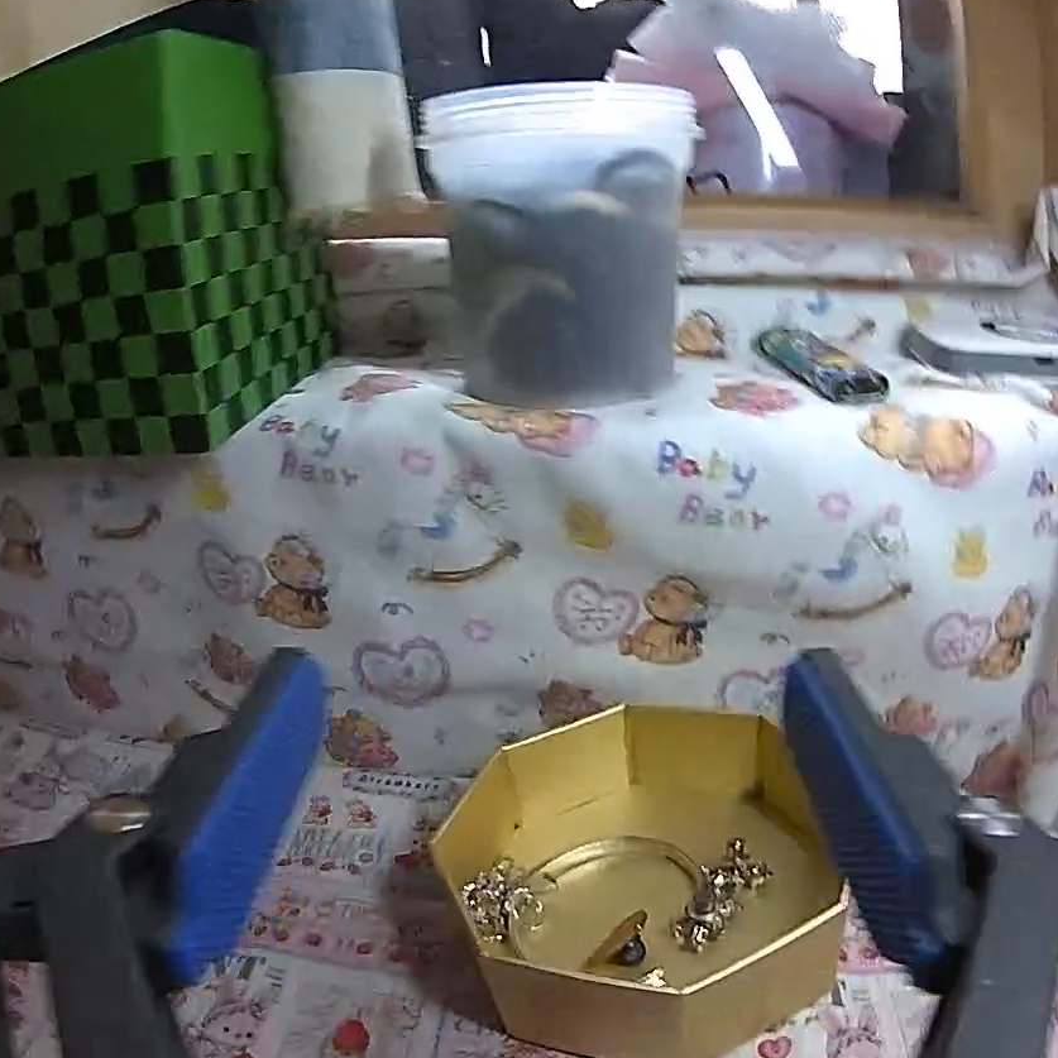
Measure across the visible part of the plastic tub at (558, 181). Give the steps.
Physical span ≈ 7.5 cm
Edges: (450, 244), (678, 244)
Span in pixels = 678 − 450 = 228 px
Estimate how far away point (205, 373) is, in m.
0.222
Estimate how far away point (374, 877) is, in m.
0.232
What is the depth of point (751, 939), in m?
0.194
